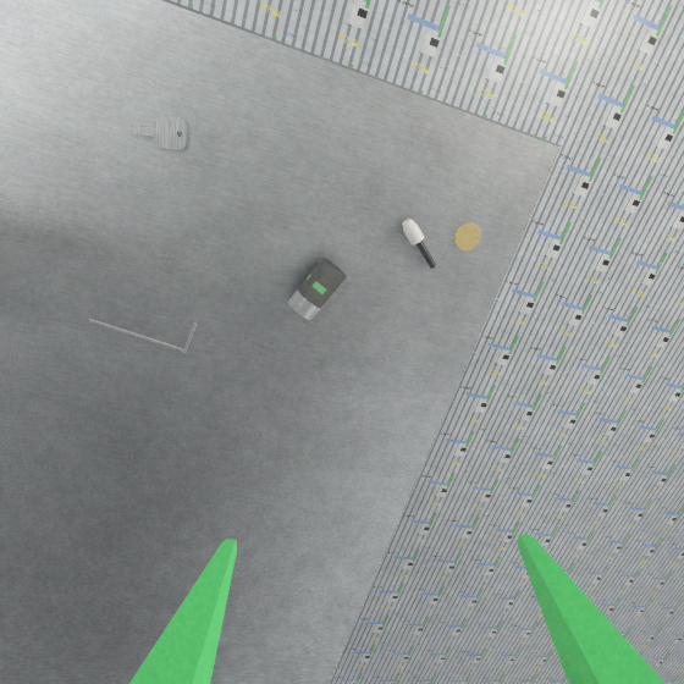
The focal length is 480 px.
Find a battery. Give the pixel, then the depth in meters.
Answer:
[316, 288], 0.409 meters

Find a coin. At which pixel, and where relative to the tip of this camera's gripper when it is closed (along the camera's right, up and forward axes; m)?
[467, 236], offset (0.103, 0.154, 0.295)

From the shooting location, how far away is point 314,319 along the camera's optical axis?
44.7cm

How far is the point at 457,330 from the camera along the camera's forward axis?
0.479 metres

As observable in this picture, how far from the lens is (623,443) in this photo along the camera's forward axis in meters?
1.690

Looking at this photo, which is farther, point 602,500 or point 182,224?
point 602,500

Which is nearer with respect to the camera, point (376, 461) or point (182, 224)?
point (182, 224)

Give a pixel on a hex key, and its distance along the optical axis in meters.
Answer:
[149, 338], 0.425 meters

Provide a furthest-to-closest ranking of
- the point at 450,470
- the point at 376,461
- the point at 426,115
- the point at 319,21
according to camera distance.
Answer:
the point at 450,470 > the point at 319,21 > the point at 376,461 > the point at 426,115

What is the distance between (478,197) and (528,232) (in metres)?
0.964

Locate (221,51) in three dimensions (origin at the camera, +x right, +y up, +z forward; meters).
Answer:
(-0.087, 0.209, 0.349)

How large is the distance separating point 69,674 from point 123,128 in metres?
0.625

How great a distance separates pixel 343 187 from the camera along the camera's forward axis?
40.3cm

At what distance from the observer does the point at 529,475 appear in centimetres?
167.4

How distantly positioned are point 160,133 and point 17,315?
0.192 metres

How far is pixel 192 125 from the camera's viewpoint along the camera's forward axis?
365 mm

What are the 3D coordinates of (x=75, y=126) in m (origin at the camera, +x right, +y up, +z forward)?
(-0.194, 0.157, 0.352)

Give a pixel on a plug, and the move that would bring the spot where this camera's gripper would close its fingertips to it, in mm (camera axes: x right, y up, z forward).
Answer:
(417, 240), offset (55, 147, 277)

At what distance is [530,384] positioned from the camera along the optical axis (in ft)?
4.955

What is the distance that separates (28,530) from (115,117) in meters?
0.407

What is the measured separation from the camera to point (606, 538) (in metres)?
1.887
